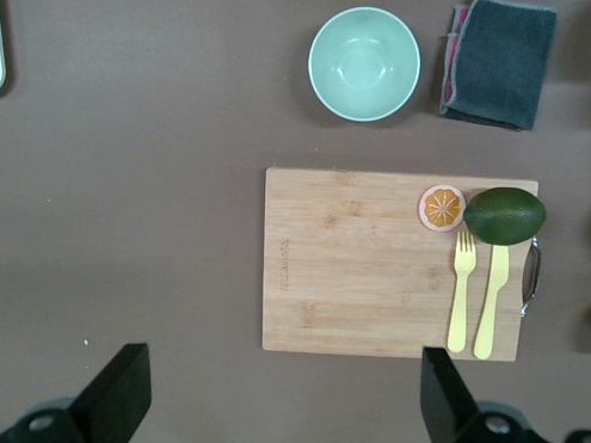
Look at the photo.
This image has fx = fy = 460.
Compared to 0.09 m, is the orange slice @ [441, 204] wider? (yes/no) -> No
